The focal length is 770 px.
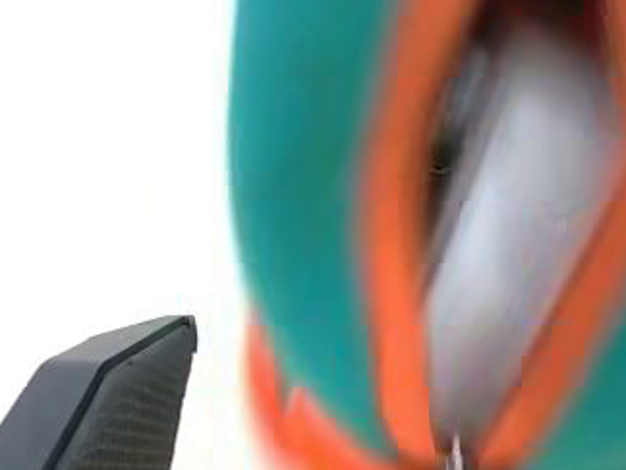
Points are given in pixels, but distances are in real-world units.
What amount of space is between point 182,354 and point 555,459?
5.2cm

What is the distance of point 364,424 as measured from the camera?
0.351ft

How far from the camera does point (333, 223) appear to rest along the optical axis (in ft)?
0.299

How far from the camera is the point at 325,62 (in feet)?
0.261

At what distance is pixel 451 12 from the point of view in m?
0.077

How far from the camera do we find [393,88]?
8.2cm

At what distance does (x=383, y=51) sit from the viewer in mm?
79

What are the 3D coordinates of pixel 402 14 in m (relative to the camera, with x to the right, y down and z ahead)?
(0.009, -0.022, 0.077)

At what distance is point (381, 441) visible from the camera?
108mm

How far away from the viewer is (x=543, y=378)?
3.73 inches

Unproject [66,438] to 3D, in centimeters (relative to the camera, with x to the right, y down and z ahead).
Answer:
(-2.2, 1.8, 6.9)

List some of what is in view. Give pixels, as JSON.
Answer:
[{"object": "white box", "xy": [524, 246]}]
